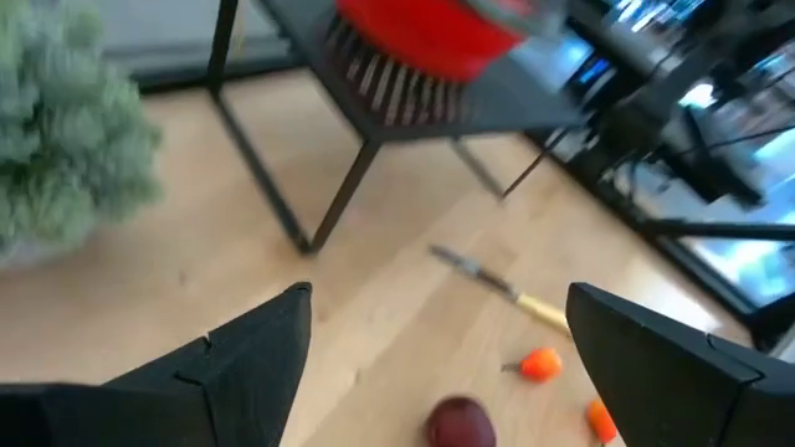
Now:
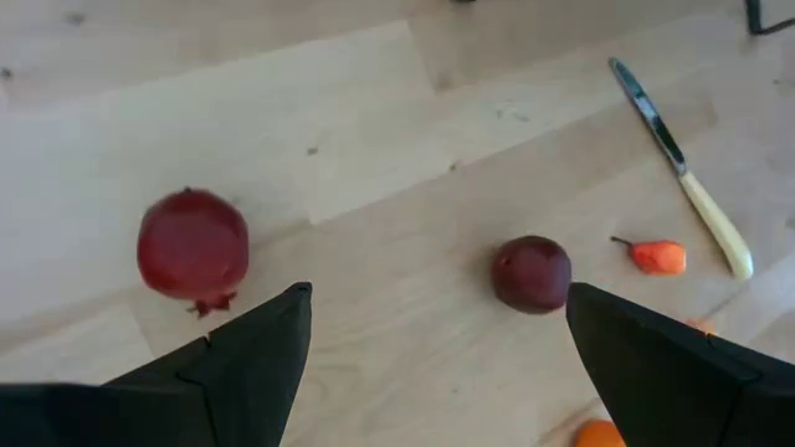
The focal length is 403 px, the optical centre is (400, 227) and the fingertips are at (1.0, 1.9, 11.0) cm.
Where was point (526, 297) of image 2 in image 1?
out of view
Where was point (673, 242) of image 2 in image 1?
[541, 347]
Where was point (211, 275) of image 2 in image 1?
out of view
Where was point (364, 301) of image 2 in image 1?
out of view
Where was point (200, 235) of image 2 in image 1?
out of view
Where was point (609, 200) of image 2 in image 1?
[482, 341]
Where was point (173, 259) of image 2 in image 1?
out of view
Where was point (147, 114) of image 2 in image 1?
out of view
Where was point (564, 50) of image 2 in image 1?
[394, 256]
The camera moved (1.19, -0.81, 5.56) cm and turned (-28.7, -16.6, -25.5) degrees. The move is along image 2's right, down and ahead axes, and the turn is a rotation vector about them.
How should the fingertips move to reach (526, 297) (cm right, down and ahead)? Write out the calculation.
Match in image 1: out of view, so can't triangulate
Estimated depth ≈ 21.9 cm
Right of the camera = (x - centre x) · depth / focal length = (526 - 400) · 21.9 / 403 = 6.8 cm
Down from the camera = (y - centre y) · depth / focal length = (297 - 227) · 21.9 / 403 = 3.8 cm
Offset = (right, down, depth) - fingertips = (6.8, 3.8, 21.9) - (1.0, 1.9, 11.0) = (5.8, 1.9, 10.9) cm
Would closing now pinch that exact spot? no
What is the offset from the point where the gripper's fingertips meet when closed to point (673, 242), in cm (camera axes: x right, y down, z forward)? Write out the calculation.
Match in image 1: (541, 347)
Lens distortion: small, but the shift is too small to rely on once the turn is undone
Estimated depth ≈ 28.5 cm
Right of the camera ≈ 19.5 cm
Down from the camera ≈ 1.1 cm
Offset = (right, down, depth) - fingertips = (19.5, 1.1, 28.5) - (1.0, 1.9, 11.0) = (18.5, -0.8, 17.5) cm
Would closing now pinch that exact spot? no
